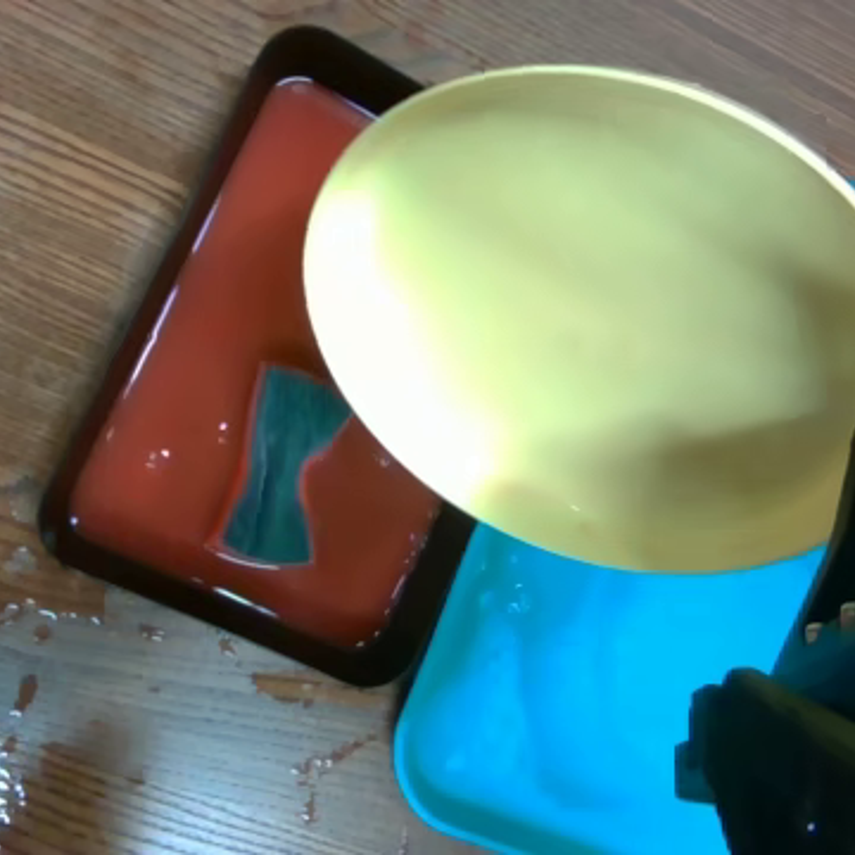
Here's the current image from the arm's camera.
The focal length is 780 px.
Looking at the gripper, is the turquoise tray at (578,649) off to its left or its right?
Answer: Right
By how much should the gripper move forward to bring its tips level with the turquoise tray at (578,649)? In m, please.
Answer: 0.253 metres
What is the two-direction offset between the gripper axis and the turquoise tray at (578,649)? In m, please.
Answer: 0.132 metres to the right, 0.219 metres down
